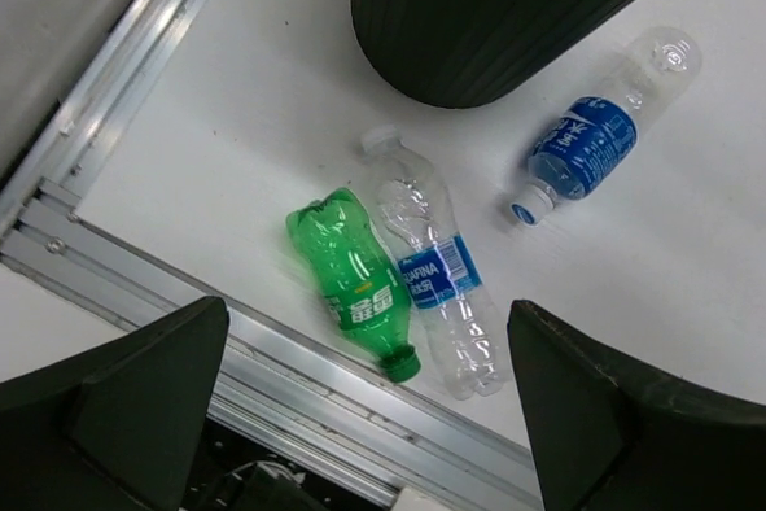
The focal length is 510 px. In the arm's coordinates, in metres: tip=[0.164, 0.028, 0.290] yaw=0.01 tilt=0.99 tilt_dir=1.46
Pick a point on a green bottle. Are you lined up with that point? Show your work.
Green bottle: at (348, 276)
Going straight down, the gripper lands at: (318, 305)
Gap right in the image ≈ 0.018 m
Gap up in the image ≈ 0.021 m
Image right, in the arm's axes = (cos(yaw), sin(yaw)) = (cos(0.01), sin(0.01)) = (1.000, 0.010)
Image up, in the arm's axes = (-sin(yaw), cos(yaw)) = (-0.010, 1.000)
Move = gap right · image right + gap up · image up = 0.018 · (1.000, 0.010) + 0.021 · (-0.010, 1.000) = (0.018, 0.021) m
Goal = tip + move = (0.164, 0.028) + (0.018, 0.021) = (0.182, 0.049) m
Distance to move = √(0.018² + 0.021²) = 0.028 m
Lined up (within 0.02 m)? 0.028 ≥ 0.02, so no
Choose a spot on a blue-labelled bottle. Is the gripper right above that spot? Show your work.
Blue-labelled bottle: at (587, 145)
Going straight down, the gripper lands at: (318, 305)
Gap right in the image ≈ 0.213 m
Gap up in the image ≈ 0.129 m
Image right, in the arm's axes = (cos(yaw), sin(yaw)) = (cos(0.01), sin(0.01)) = (1.000, 0.010)
Image up, in the arm's axes = (-sin(yaw), cos(yaw)) = (-0.010, 1.000)
Move = gap right · image right + gap up · image up = 0.213 · (1.000, 0.010) + 0.129 · (-0.010, 1.000) = (0.212, 0.131) m
Goal = tip + move = (0.164, 0.028) + (0.212, 0.131) = (0.376, 0.159) m
Distance to move = √(0.212² + 0.131²) = 0.249 m
Lined up (within 0.02 m)? 0.249 ≥ 0.02, so no
